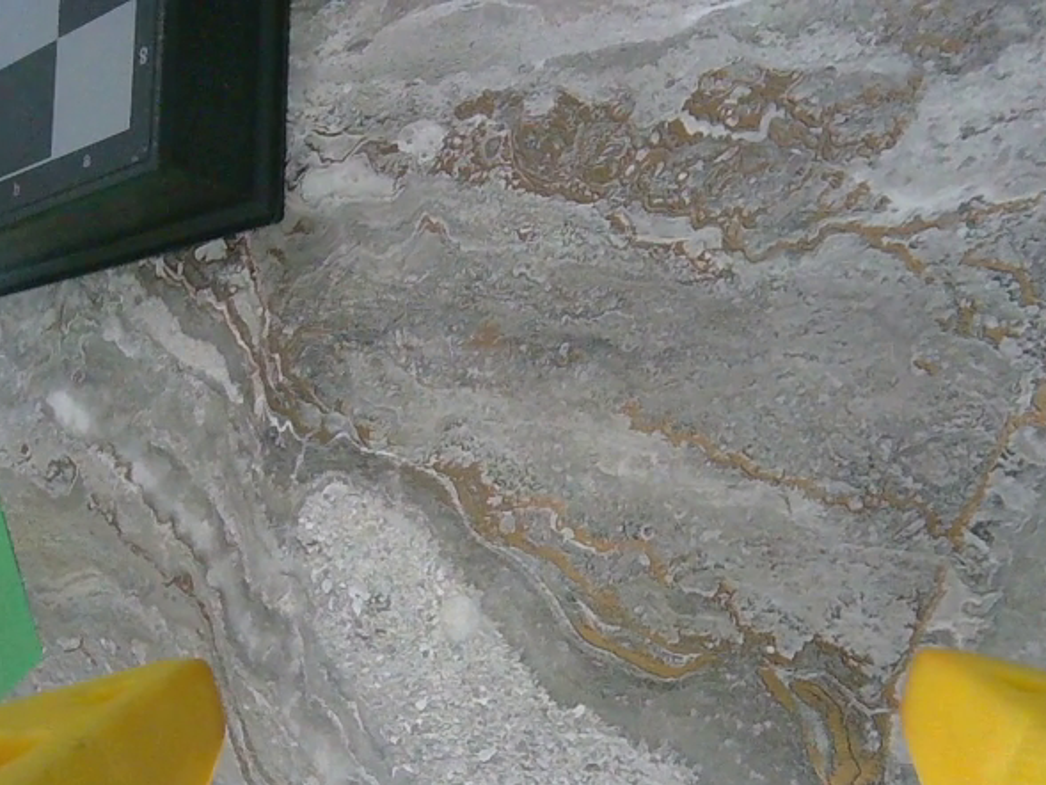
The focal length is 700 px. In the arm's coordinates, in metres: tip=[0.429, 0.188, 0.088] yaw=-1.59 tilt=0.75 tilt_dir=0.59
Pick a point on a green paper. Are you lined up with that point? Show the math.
Green paper: pixel (11, 631)
Spot straight below the gripper: (708, 627)
Error right in the picture ≈ -0.287 m
Error up in the picture ≈ -0.015 m
Picture right, in the arm's axes = (cos(yaw), sin(yaw)) = (cos(-1.59), sin(-1.59)) = (-0.019, -1.000)
Picture up, in the arm's axes = (-sin(yaw), cos(yaw)) = (1.000, -0.019)
Move = error right * picture right + error up * picture up = -0.287 * (-0.019, -1.000) + (-0.015) * (1.000, -0.019) = (-0.010, 0.287) m
New position = tip + move = (0.429, 0.188) + (-0.010, 0.287) = (0.419, 0.475) m
Distance to move = sqrt((-0.010)^2 + 0.287^2) = 0.287 m
Lined up (within 0.02 m)? 0.287 >= 0.02, so no
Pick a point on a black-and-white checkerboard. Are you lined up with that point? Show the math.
Black-and-white checkerboard: pixel (70, 63)
Spot straight below the gripper: (708, 627)
Error right in the picture ≈ -0.180 m
Error up in the picture ≈ 0.171 m
Picture right, in the arm's axes = (cos(yaw), sin(yaw)) = (cos(-1.59), sin(-1.59)) = (-0.019, -1.000)
Picture up, in the arm's axes = (-sin(yaw), cos(yaw)) = (1.000, -0.019)
Move = error right * picture right + error up * picture up = -0.180 * (-0.019, -1.000) + 0.171 * (1.000, -0.019) = (0.174, 0.177) m
New position = tip + move = (0.429, 0.188) + (0.174, 0.177) = (0.603, 0.365) m
Distance to move = sqrt(0.174^2 + 0.177^2) = 0.248 m
Lined up (within 0.02 m)? 0.248 >= 0.02, so no
